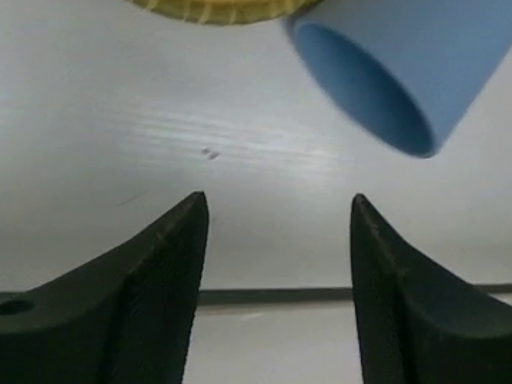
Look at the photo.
Prompt: Left or right in the image: which way should the blue cup be moved to line up with the gripper?
Response: left

Prompt: Would moving the gripper ahead by 20 cm leave its fingertips short of the blue cup? Yes or no?
Response: no

